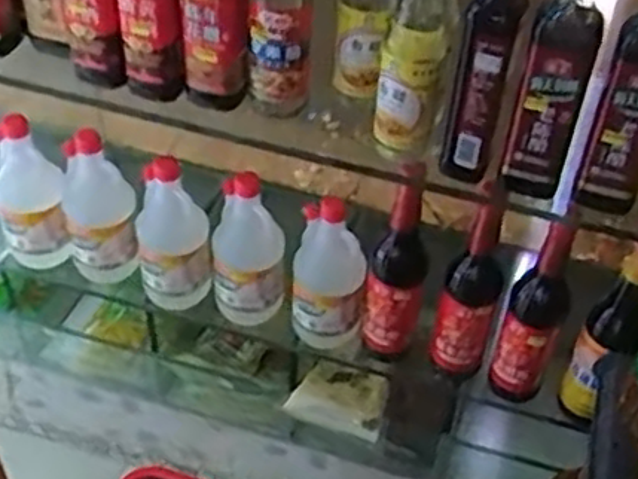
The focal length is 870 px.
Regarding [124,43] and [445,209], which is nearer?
[124,43]

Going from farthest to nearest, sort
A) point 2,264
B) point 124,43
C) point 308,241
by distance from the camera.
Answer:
1. point 2,264
2. point 308,241
3. point 124,43

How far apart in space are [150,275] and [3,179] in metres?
0.22

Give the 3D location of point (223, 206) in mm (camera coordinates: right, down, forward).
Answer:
(-119, -42, 1108)

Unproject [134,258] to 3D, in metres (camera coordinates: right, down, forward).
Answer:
(-0.248, 0.025, 1.196)

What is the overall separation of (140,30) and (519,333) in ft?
1.78

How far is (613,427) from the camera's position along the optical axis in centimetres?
90.7

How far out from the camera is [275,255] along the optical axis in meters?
1.09

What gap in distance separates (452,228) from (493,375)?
13.28 inches

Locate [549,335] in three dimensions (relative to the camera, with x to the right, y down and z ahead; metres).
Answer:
(0.278, 0.116, 1.025)

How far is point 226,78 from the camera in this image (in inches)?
37.15

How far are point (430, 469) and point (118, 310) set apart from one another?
0.56 metres

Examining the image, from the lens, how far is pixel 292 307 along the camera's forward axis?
1123mm

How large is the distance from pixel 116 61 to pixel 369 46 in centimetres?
27.3

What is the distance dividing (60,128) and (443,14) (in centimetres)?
71.9

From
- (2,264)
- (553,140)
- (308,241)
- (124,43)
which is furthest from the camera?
(2,264)

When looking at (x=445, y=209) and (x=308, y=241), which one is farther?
(x=445, y=209)

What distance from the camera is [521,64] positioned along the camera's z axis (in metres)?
0.82

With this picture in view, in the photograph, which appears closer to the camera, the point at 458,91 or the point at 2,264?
the point at 458,91

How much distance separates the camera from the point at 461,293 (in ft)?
3.38

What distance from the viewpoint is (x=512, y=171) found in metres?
0.89

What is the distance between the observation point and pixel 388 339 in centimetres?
111.7

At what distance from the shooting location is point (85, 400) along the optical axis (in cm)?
142.6
